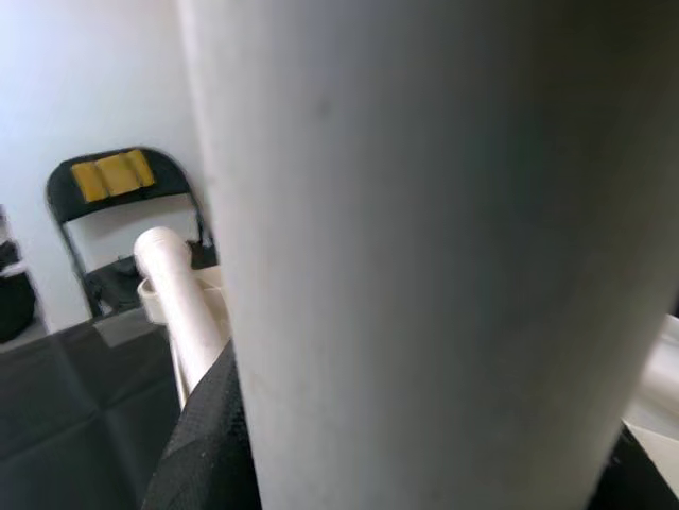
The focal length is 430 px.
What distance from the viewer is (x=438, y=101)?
0.134 ft

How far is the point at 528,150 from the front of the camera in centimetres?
4.2

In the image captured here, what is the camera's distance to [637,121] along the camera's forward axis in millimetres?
43

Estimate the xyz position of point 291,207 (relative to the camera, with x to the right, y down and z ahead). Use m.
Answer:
(-0.005, -0.005, 0.048)

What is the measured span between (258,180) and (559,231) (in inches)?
1.32

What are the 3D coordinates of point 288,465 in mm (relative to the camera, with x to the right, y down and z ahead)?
(-8, 32, 63)

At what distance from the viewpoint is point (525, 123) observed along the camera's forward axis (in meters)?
0.04

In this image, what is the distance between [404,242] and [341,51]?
0.066ft

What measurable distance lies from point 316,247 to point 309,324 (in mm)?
10

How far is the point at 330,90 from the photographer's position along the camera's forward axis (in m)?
0.04

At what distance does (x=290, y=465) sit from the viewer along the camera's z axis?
6.3 cm

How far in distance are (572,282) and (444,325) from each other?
1.5 centimetres

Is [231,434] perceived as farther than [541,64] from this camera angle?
Yes

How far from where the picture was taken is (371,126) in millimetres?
43

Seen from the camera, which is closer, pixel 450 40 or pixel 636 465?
pixel 450 40

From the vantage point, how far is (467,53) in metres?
0.04

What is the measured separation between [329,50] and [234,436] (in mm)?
56

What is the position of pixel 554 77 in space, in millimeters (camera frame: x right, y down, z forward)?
(20, -16, 39)

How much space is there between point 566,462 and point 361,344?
1.40 inches

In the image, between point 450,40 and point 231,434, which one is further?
point 231,434

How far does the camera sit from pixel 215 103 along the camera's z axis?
0.05m
